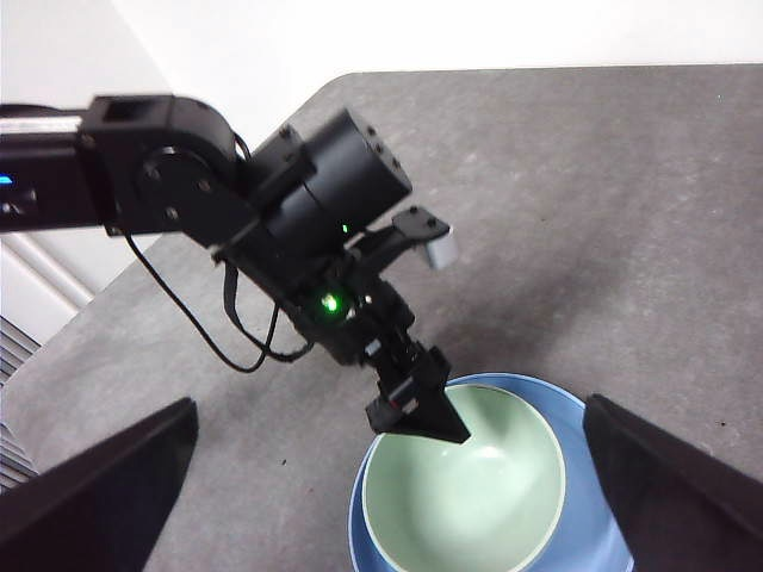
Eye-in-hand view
Operator: What's the distance from the claw tips to the green bowl @ <475, 505>?
1. 20.5 centimetres 2. 44.2 centimetres 3. 30.1 centimetres 4. 13.9 centimetres
Robot: 3. 30.1 centimetres
Operator: camera to the blue plate @ <587, 542> distance pls
1. 53.8 centimetres 2. 35.2 centimetres
Robot: 2. 35.2 centimetres
Operator: In the picture from the camera on the wrist, what's the up/down difference between the blue plate @ <587, 542> and the gripper's direction line?
1. 21.2 centimetres down 2. 21.2 centimetres up
Robot: 1. 21.2 centimetres down
